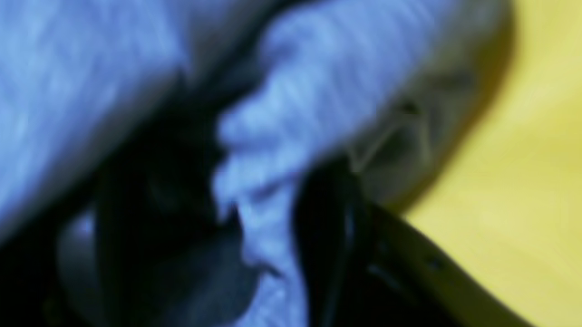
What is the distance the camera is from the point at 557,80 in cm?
13.5

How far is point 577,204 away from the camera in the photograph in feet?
0.419

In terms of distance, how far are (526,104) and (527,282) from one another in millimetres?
43

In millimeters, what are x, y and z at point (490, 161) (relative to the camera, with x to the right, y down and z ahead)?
(48, 0, 134)

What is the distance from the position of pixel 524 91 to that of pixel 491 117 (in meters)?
0.010

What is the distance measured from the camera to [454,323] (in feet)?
0.227

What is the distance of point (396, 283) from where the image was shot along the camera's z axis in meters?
0.081

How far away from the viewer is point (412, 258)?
3.25 inches

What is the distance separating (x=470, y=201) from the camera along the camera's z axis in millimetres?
132

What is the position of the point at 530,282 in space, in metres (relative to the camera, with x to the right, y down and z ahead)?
(0.055, 0.028, 0.125)

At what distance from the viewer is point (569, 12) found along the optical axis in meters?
0.138

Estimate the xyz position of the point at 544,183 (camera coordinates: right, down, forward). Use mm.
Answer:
(59, 5, 130)

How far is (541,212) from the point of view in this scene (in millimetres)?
129

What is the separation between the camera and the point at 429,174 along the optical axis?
124 mm
